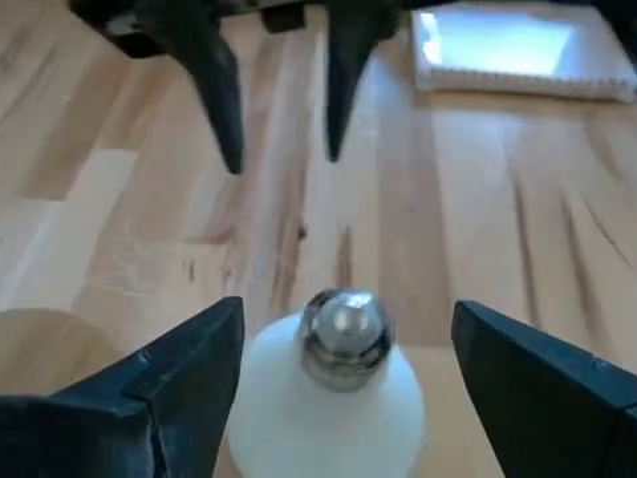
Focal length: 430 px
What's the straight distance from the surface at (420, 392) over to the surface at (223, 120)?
roughly 6.6 inches
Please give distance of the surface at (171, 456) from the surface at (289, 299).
roughly 7.5 inches
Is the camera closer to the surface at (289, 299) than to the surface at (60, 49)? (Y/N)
Y
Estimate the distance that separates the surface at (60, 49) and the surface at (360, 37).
roughly 13.8 inches
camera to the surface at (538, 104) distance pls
roughly 14.3 inches
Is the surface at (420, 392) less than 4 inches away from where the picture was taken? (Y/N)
N
